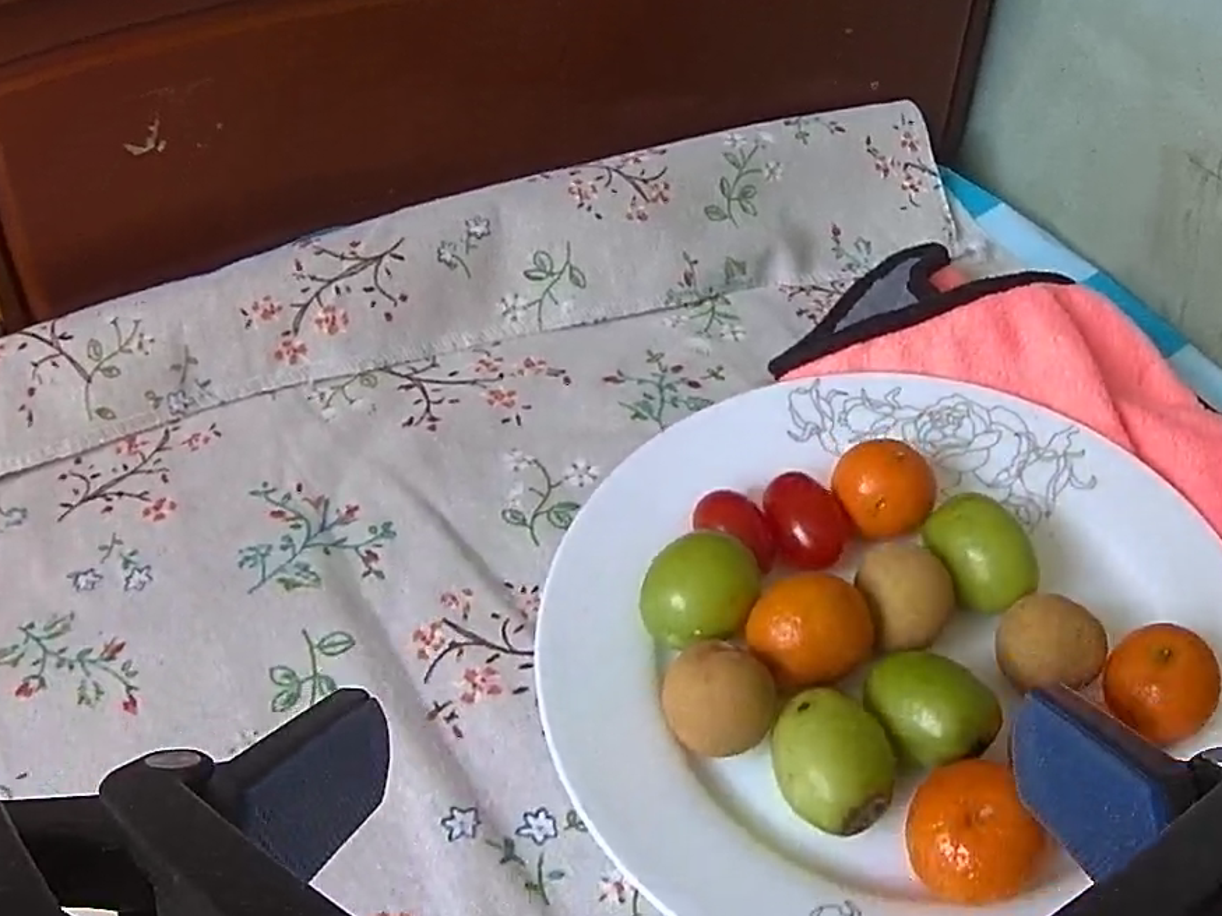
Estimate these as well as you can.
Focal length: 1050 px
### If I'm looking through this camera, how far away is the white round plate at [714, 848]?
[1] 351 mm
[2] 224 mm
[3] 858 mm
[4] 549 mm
2

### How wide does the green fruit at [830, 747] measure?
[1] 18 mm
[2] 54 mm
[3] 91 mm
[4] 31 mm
4

